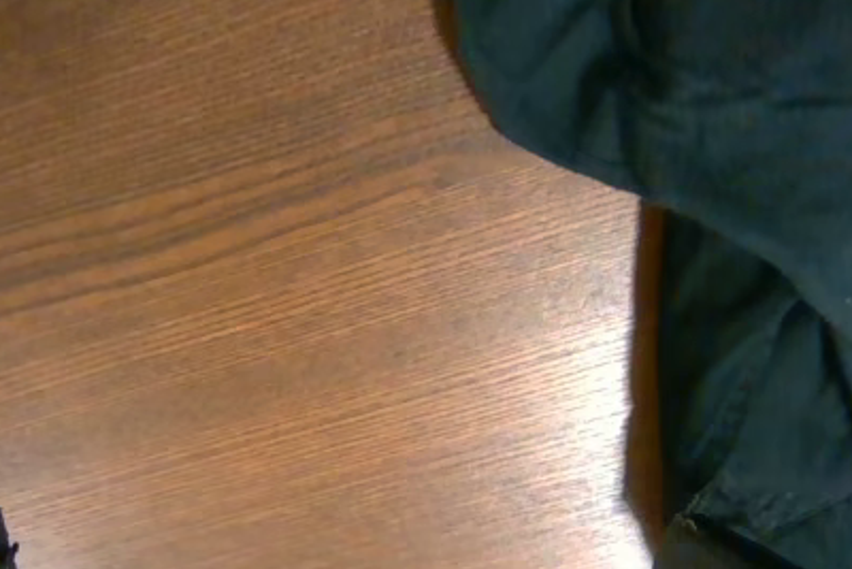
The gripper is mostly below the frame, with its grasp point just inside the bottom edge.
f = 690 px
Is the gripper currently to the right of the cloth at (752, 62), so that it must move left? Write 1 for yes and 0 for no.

0

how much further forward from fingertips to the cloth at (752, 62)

14.5 centimeters

